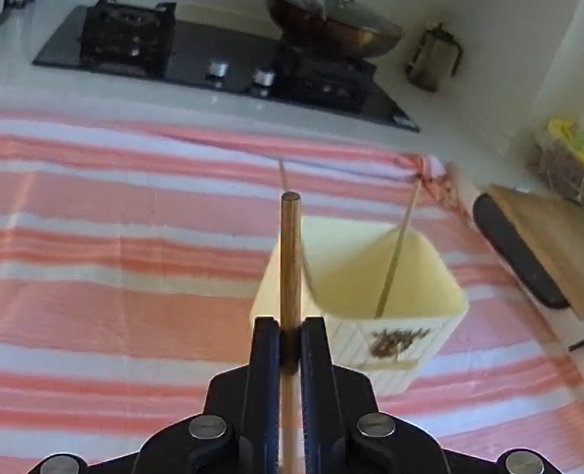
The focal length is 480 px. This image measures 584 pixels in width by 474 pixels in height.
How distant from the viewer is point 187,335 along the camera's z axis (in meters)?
0.447

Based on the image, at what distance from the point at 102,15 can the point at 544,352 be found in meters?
0.960

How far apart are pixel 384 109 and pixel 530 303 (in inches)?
20.44

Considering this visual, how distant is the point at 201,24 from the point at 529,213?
87.0 cm

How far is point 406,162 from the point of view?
0.832m

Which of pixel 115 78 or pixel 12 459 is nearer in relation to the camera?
pixel 12 459

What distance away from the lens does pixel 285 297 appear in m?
0.130

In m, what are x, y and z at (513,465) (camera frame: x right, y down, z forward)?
(0.034, 0.036, 0.063)

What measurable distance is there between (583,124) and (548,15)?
11.37 inches

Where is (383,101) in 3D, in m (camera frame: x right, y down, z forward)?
(0.207, -0.304, 1.031)

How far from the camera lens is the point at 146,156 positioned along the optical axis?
0.654 metres

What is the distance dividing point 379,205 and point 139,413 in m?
0.516

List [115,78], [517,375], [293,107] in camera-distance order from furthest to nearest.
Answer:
[293,107]
[115,78]
[517,375]

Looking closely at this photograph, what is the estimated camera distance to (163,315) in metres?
0.455

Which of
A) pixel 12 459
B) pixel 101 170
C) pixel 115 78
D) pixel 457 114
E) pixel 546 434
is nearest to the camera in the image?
pixel 12 459

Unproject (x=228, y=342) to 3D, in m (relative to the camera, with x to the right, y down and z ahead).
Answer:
(-0.061, 0.104, 0.458)

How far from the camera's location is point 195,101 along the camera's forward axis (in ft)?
2.407

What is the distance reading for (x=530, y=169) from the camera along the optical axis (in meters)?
1.017

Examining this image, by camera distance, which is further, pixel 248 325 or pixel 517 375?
pixel 517 375

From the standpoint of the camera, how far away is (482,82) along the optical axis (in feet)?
3.663

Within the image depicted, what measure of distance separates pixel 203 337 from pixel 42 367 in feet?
0.518

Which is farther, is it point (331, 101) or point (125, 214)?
point (331, 101)

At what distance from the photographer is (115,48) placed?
817 millimetres
